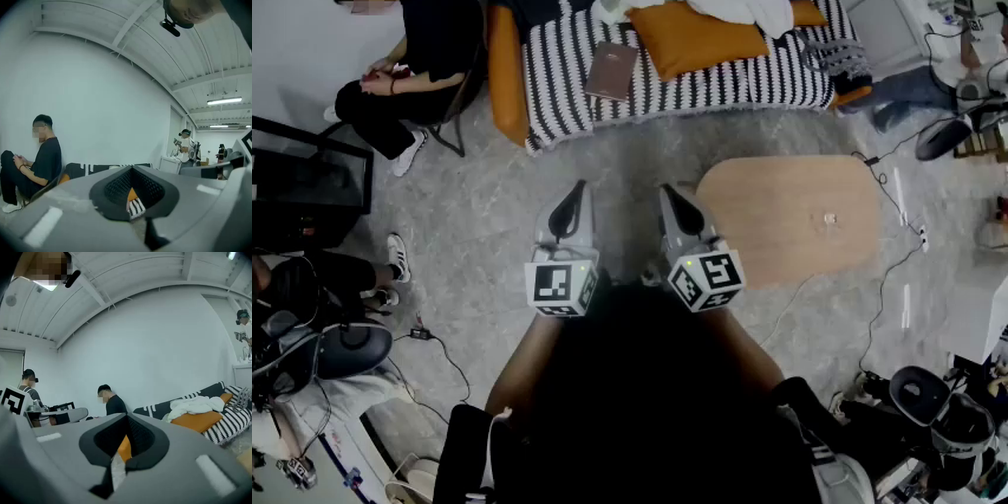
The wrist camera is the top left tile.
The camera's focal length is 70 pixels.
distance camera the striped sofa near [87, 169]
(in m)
0.83 m

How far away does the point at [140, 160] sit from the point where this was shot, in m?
1.31 m

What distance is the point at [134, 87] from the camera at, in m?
1.36 m

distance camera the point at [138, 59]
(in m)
1.23 m

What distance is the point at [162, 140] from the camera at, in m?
1.68 m

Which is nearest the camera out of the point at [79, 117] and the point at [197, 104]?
the point at [79, 117]

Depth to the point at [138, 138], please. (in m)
1.32 m

